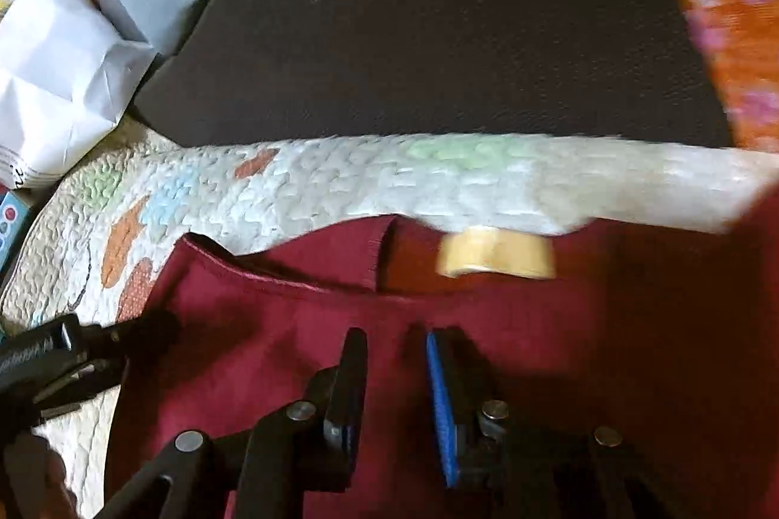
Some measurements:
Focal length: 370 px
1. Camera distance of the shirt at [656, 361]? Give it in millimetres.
about 93 mm
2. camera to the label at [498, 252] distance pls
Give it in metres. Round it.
about 0.14 m
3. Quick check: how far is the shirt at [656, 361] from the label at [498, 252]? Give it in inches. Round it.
about 3 in
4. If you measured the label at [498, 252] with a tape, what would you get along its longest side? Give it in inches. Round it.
about 2 in
